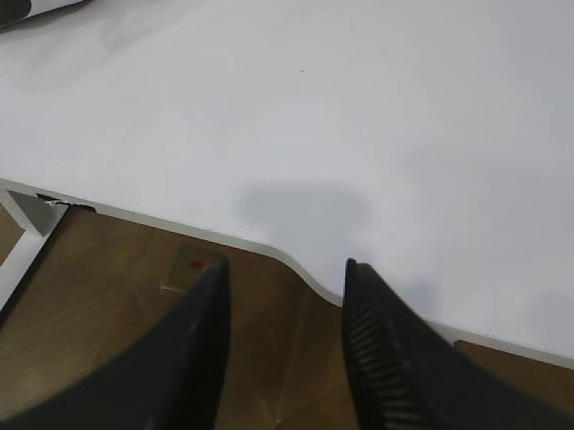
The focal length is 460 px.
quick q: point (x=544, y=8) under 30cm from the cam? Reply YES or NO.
NO

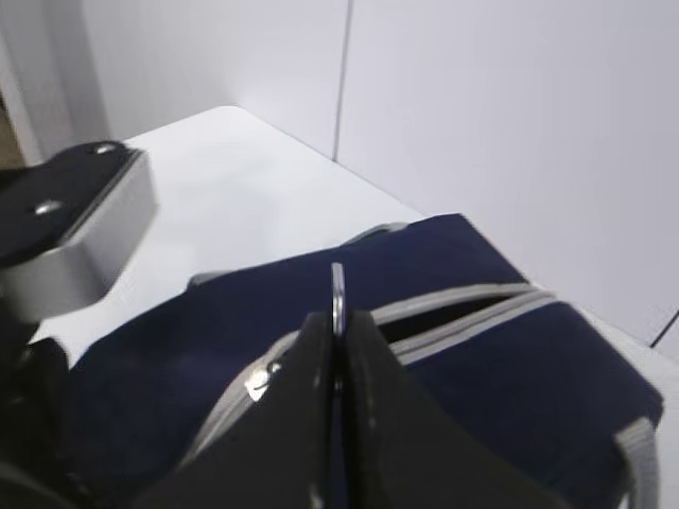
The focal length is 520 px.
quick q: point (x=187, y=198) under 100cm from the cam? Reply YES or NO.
YES

